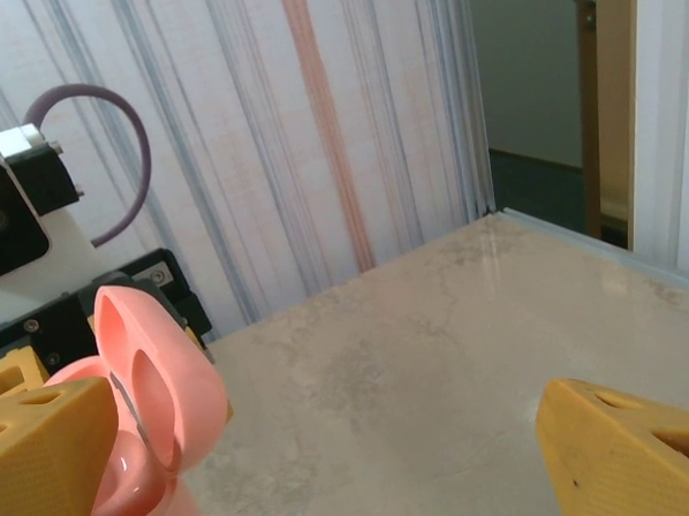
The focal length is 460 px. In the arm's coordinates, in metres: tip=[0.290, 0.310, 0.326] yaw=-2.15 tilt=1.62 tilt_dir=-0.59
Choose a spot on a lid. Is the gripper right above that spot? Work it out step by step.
Lid: at (152, 389)
Spot straight below the gripper: below the picture
Gap right in the picture ≈ -0.040 m
Gap up in the picture ≈ 0.008 m
Picture right, in the arm's axes = (cos(yaw), sin(yaw)) = (cos(-2.15), sin(-2.15)) = (-0.547, -0.837)
Picture up, in the arm's axes = (-sin(yaw), cos(yaw)) = (0.837, -0.547)
Move = gap right × picture right + gap up × picture up = -0.040 × (-0.547, -0.837) + 0.008 × (0.837, -0.547) = (0.029, 0.029) m
Target = tip + move = (0.290, 0.310) + (0.029, 0.029) = (0.319, 0.339) m
Distance to move = √(0.029² + 0.029²) = 0.041 m
Lined up (within 0.02 m)? 0.041 ≥ 0.02, so no
